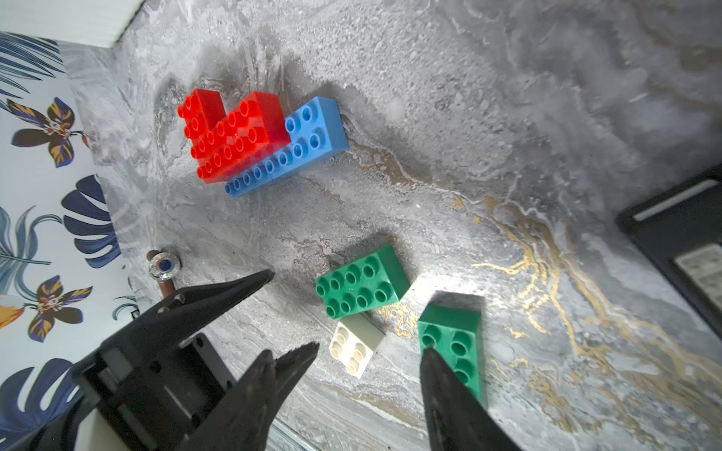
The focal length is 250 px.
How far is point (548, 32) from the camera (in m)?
0.10
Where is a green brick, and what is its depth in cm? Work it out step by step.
Position in the image: (369, 284)
Opposite edges: (351, 263), (373, 308)
Span in the image = √((373 - 351)² + (308 - 263)²) = 50 px
Real span ≈ 2.9 cm
Depth = focal length × real span / span in the image = 250 × 2.9 / 50 = 14.5 cm
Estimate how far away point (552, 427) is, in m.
0.14
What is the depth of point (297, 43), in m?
0.18
